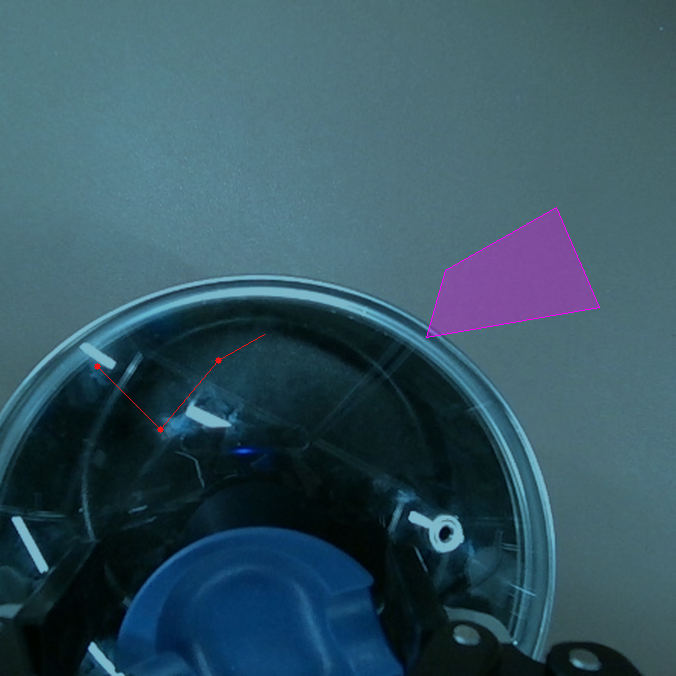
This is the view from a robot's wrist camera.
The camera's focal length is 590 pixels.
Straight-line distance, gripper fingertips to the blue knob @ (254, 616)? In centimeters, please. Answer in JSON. {"result_cm": 3.4}
